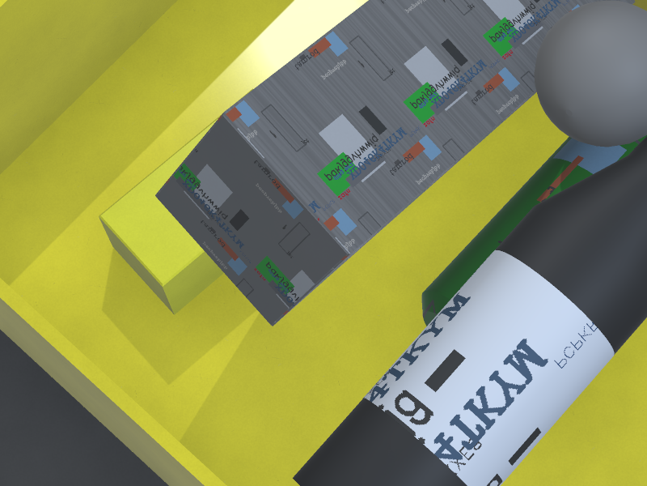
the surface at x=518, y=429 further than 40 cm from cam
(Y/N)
Y
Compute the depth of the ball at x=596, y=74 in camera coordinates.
approximately 75.8 cm
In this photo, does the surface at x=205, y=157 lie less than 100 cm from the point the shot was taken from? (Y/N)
Y
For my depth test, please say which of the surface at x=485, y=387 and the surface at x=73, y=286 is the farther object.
the surface at x=73, y=286
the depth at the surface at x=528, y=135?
approximately 89.3 cm
